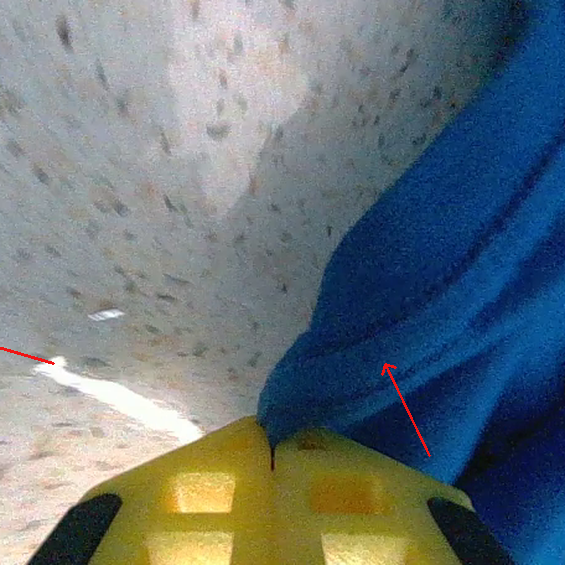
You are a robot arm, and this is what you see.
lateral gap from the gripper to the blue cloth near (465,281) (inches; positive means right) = +1.8
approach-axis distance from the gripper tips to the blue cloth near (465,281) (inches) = 1.3
